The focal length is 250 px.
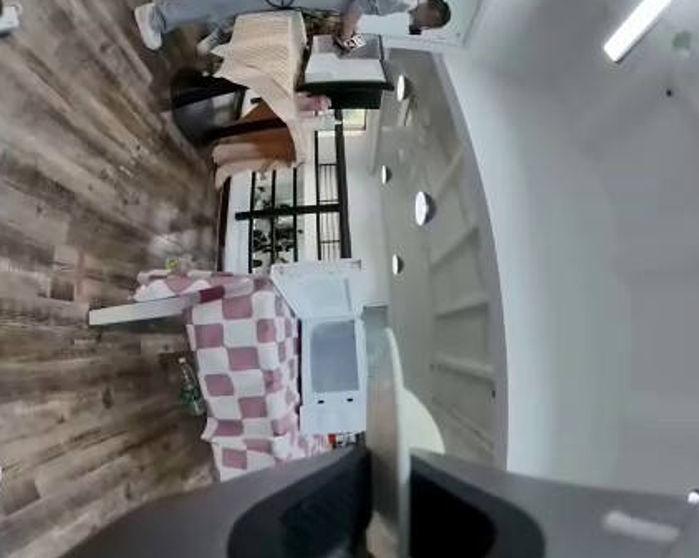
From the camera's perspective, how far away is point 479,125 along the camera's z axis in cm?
220.5

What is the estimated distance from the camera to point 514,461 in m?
1.54

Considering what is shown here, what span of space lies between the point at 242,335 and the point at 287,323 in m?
0.20

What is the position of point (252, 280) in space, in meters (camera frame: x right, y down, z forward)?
(-0.269, 0.000, 0.681)

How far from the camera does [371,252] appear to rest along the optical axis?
592.2 cm

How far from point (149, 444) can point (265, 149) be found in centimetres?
198.8

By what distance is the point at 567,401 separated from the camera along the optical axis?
1.64 meters

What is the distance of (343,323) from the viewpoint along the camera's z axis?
990mm

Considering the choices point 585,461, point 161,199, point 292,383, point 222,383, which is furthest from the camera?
point 585,461

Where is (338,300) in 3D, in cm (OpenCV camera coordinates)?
(-3.8, 7.4, 86.3)

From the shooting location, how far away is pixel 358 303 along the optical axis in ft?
2.94

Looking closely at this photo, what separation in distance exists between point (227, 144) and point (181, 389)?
1788mm

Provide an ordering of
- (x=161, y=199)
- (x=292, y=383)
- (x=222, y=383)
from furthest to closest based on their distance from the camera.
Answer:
(x=161, y=199) > (x=292, y=383) > (x=222, y=383)

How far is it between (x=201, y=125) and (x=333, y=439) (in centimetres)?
233.4

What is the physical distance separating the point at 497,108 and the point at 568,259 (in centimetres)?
178.6

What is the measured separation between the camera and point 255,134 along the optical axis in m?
1.80

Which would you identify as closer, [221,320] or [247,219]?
[221,320]

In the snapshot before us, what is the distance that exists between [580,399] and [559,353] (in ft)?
1.91

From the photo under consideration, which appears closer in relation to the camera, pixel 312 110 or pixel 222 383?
pixel 222 383

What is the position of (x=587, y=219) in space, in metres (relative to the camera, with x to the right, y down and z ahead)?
(2.437, -0.737, 1.989)

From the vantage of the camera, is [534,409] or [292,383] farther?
[534,409]

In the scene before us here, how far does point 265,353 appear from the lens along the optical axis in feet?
2.12

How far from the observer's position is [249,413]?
619 mm
